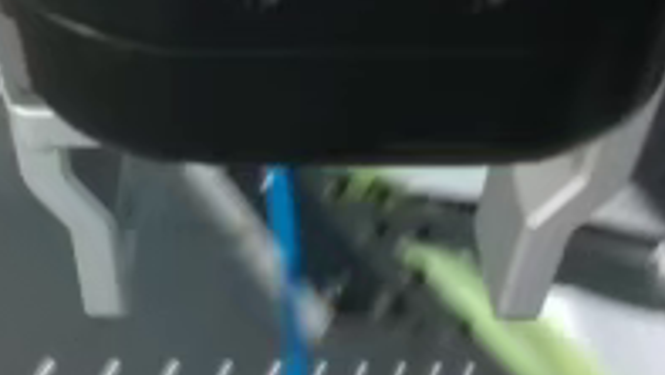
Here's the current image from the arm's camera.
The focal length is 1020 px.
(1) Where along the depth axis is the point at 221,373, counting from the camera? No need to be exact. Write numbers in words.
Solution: Two hundred ninety millimetres
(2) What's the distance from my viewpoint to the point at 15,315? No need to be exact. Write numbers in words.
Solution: Two hundred sixty-one millimetres
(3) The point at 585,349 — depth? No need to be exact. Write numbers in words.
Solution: Four hundred fifty-eight millimetres
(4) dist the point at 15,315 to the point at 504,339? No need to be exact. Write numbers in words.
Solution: Two hundred twenty-two millimetres
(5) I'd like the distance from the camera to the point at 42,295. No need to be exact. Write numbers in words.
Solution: Two hundred seventy-four millimetres
